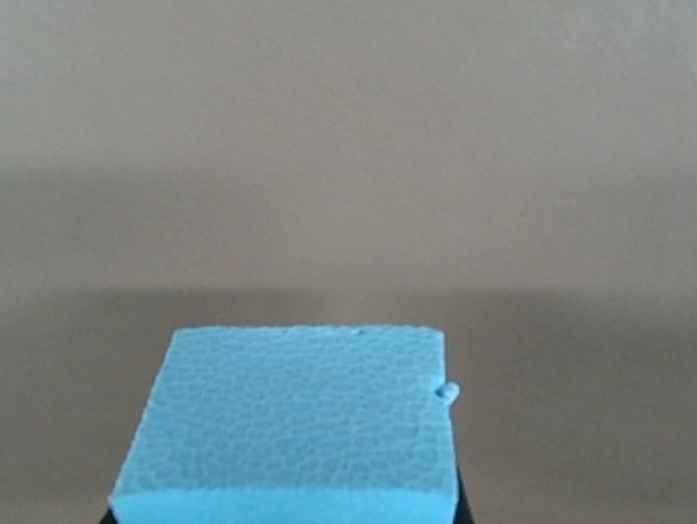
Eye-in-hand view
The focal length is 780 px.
The surface at (x=403, y=178): less than 20cm from camera? Answer: nope
what is distance of the surface at (x=379, y=287) to the camera
(Unit: cm) No need to be exact. Just the number. Answer: 27
Could you work out the distance between the surface at (x=567, y=341) and the surface at (x=502, y=381), in cm? No need to be exact. Just the number. Answer: 3
Checking: how far is the surface at (x=520, y=99) from my camera right now, in cm? No need to be exact. Just the number. Answer: 26
How much distance lies between the surface at (x=379, y=287) and the surface at (x=403, y=178), point to point, in cm? No need to be exact. Just the number. Answer: 4
Work out which of the surface at (x=355, y=381) and the surface at (x=567, y=341) is closer to the camera. Answer: surface at (x=355, y=381)
what depth is the surface at (x=305, y=29) at
(Unit: cm) No need to be exact. Just the number. Answer: 25
Give the depth of the surface at (x=502, y=381) relative to the camera. (Unit: cm) No need to be exact. Just the number. Answer: 27
